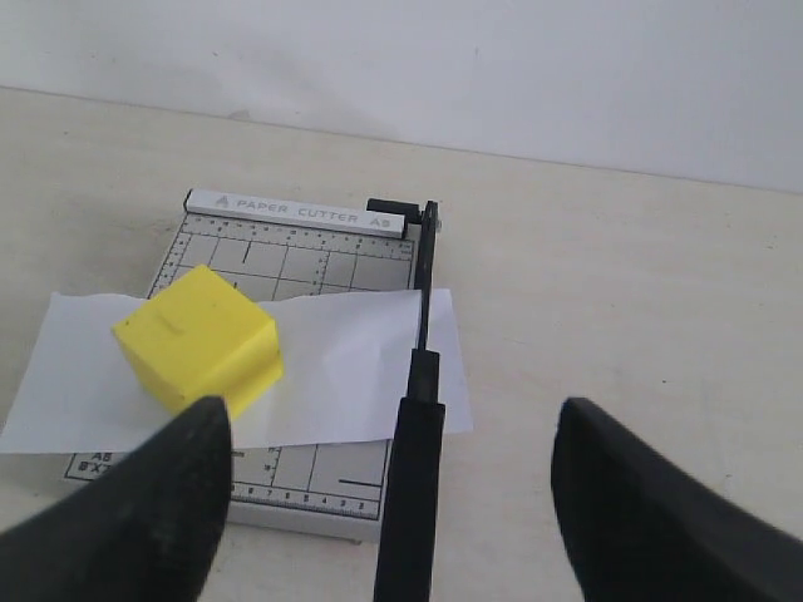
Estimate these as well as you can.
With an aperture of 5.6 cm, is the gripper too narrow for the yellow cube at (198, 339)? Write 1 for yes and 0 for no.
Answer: 1
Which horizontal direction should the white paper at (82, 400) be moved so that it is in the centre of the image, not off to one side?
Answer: right
